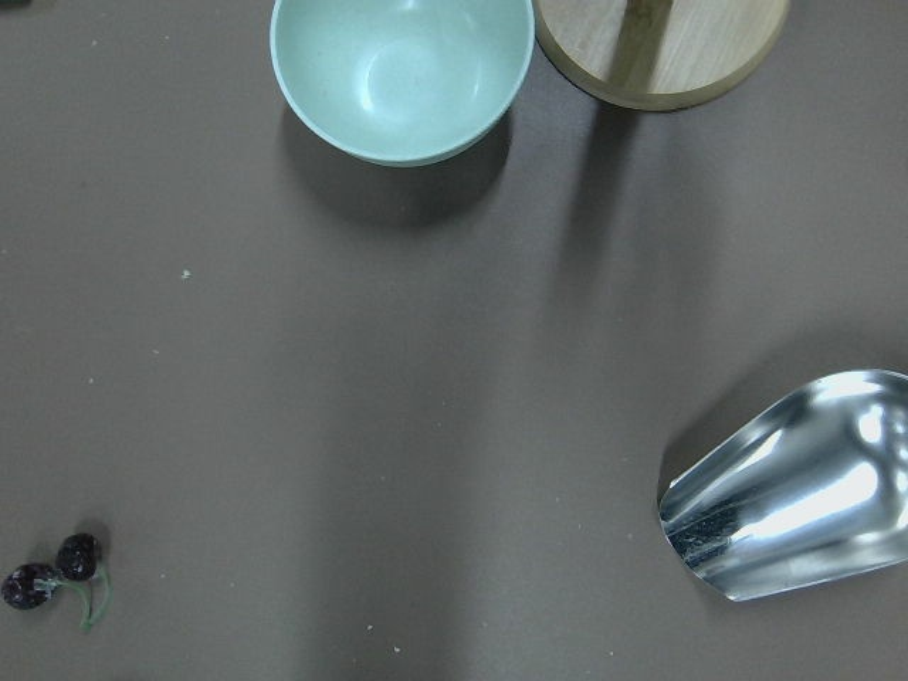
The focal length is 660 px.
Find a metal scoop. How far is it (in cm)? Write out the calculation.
Position in the image: (796, 504)
Opposite edges: (773, 404), (815, 584)
Span in pixels = sqrt((815 - 773)^2 + (584 - 404)^2) = 185 px
True span: about 9.7 cm
Depth = focal length * true span / span in pixels = 660 * 9.7 / 185 = 34.6 cm
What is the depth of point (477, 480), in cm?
37.1
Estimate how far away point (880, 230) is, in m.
0.369
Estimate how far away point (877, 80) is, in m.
0.376
